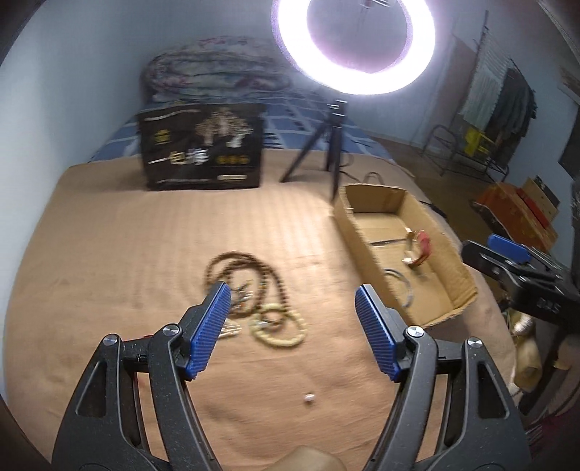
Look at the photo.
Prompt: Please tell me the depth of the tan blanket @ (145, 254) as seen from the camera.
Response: 27.7 cm from the camera.

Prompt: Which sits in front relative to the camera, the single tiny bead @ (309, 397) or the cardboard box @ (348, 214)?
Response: the single tiny bead

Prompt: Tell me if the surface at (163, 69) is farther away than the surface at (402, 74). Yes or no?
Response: Yes.

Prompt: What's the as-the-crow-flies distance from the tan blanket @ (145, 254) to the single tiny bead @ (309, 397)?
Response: I'd say 28.8 cm.

